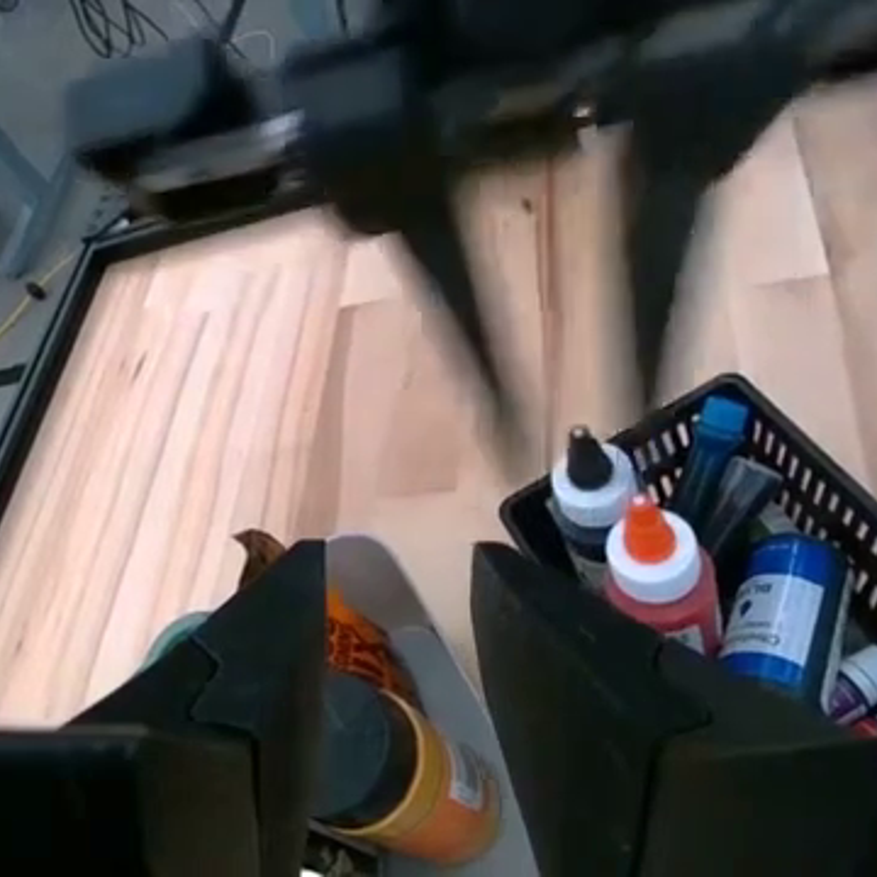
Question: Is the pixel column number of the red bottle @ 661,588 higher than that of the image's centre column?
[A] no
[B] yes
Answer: [B]

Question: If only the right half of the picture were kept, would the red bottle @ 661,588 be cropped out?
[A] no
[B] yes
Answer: [A]

